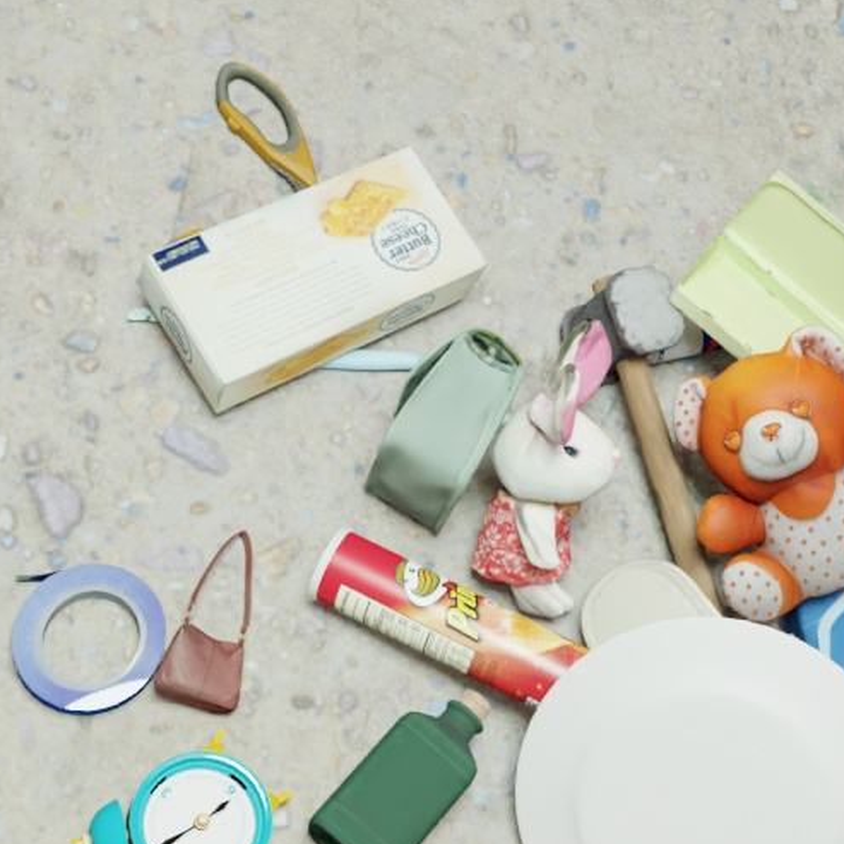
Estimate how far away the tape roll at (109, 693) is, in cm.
97.5
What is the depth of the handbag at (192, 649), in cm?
99.8
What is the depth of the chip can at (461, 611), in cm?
100.7
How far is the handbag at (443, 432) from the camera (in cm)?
103.3
